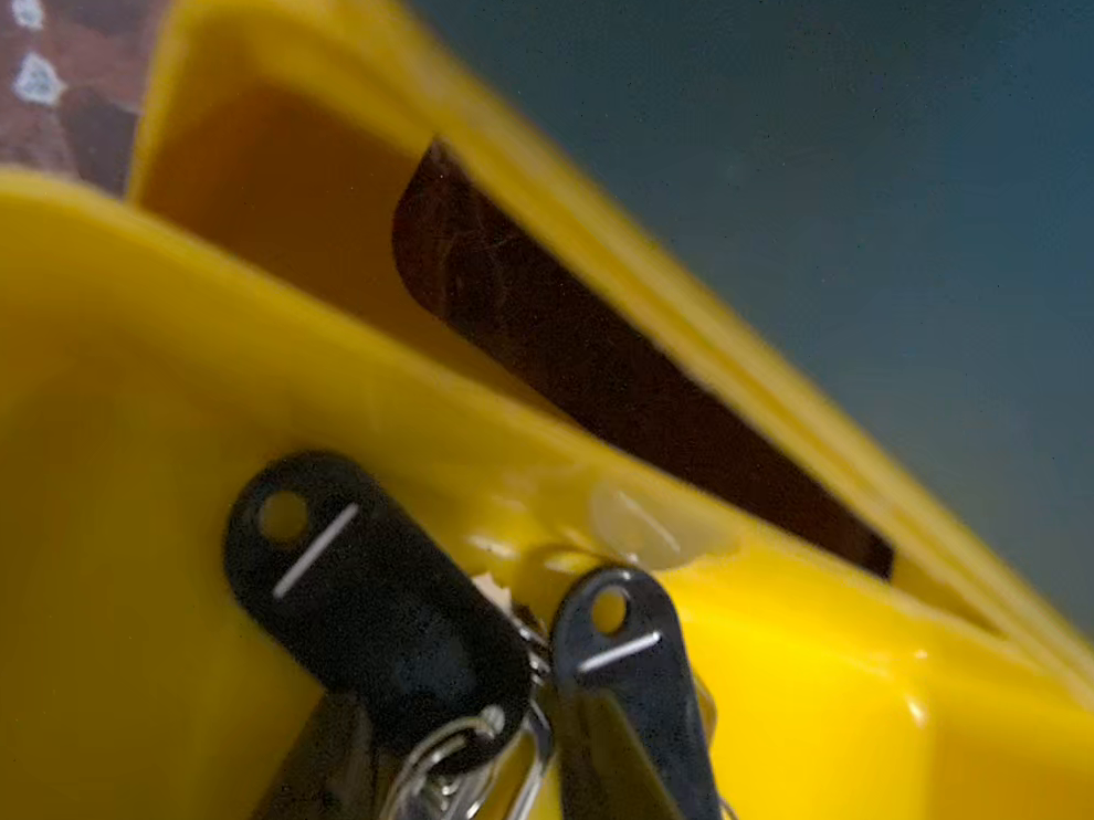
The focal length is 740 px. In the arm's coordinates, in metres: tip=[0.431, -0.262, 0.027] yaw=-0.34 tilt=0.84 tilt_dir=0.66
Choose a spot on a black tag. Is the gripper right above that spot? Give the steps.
Black tag: pixel (353, 592)
Going straight down, the gripper lands at: (430, 712)
Error right in the picture ≈ -0.012 m
Error up in the picture ≈ 0.015 m
Picture right, in the arm's axes = (cos(yaw), sin(yaw)) = (cos(-0.34), sin(-0.34)) = (0.943, -0.333)
Picture up, in the arm's axes = (-sin(yaw), cos(yaw)) = (0.333, 0.943)
Move = error right × picture right + error up × picture up = -0.012 × (0.943, -0.333) + 0.015 × (0.333, 0.943) = (-0.006, 0.018) m
Goal = tip + move = (0.431, -0.262) + (-0.006, 0.018) = (0.425, -0.244) m
Length of the move = √((-0.006)² + 0.018²) = 0.019 m
Lined up (within 0.02 m)? 0.019 < 0.02, so yes
